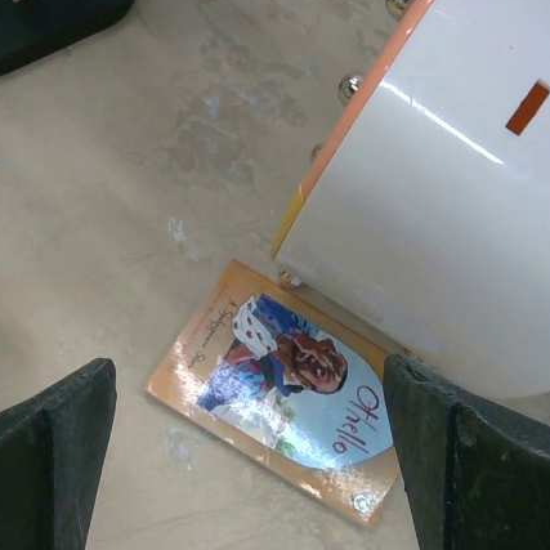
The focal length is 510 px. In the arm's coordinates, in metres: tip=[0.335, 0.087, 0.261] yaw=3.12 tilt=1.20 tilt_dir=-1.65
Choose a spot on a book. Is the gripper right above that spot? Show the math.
Book: at (284, 383)
Where the gripper would land: (206, 426)
Offset right in the image ≈ 0.059 m
Offset up in the image ≈ 0.033 m
Image right, in the arm's axes = (cos(yaw), sin(yaw)) = (cos(3.12), sin(3.12)) = (-1.000, 0.022)
Image up, in the arm's axes = (-sin(yaw), cos(yaw)) = (-0.022, -1.000)
Move = offset right · image right + offset up · image up = 0.059 · (-1.000, 0.022) + 0.033 · (-0.022, -1.000) = (-0.060, -0.032) m
Target = tip + move = (0.335, 0.087) + (-0.060, -0.032) = (0.275, 0.055) m
Length of the move = √((-0.060)² + (-0.032)²) = 0.068 m
Lined up (within 0.02 m)? 0.068 ≥ 0.02, so no
